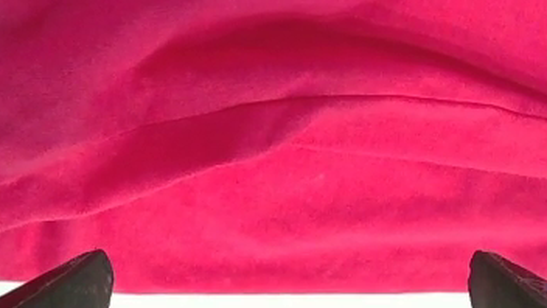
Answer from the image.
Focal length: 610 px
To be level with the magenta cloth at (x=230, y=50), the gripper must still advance 5.5 centimetres.
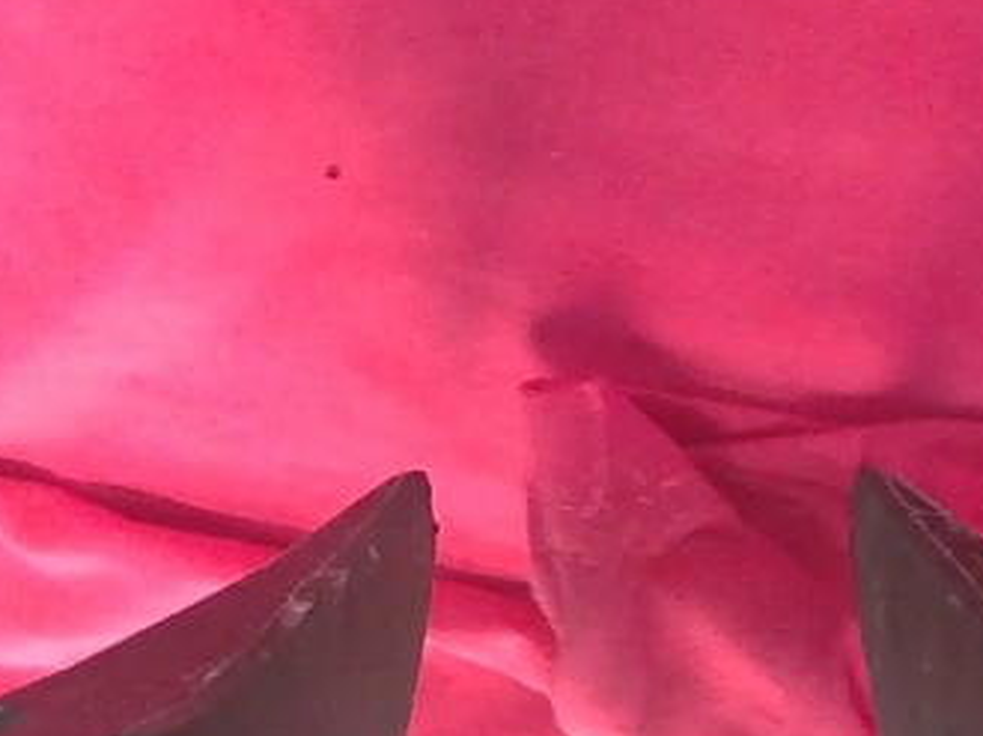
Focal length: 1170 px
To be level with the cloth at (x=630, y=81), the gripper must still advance 2.0 centimetres.
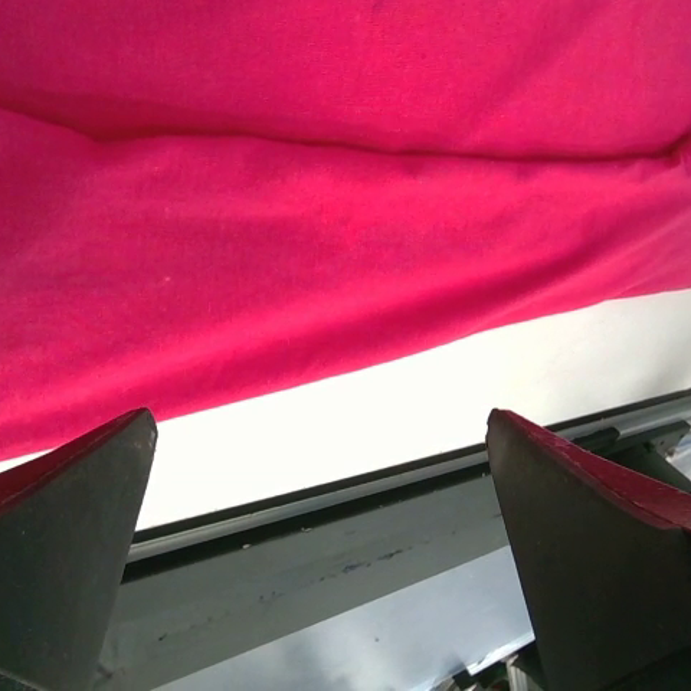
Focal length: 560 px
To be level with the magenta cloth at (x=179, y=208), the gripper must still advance 5.9 centimetres.
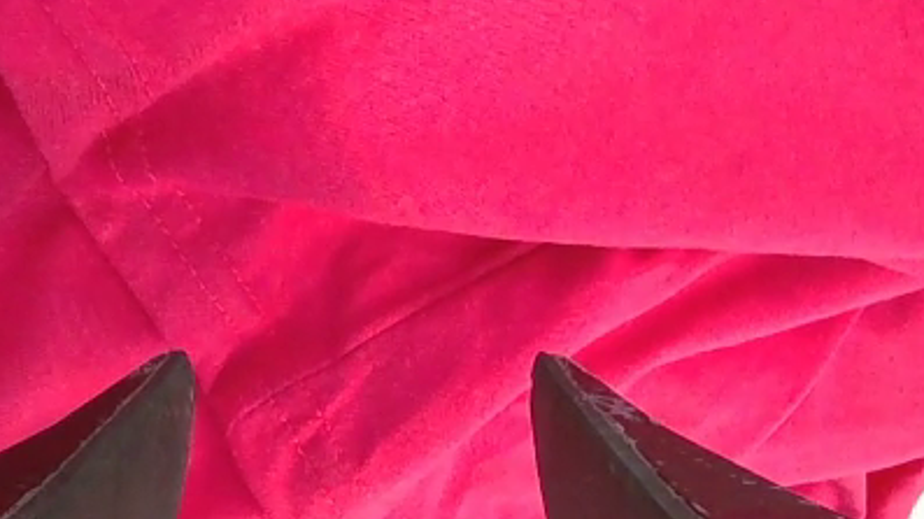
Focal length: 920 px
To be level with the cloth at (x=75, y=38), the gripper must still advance 4.7 centimetres.
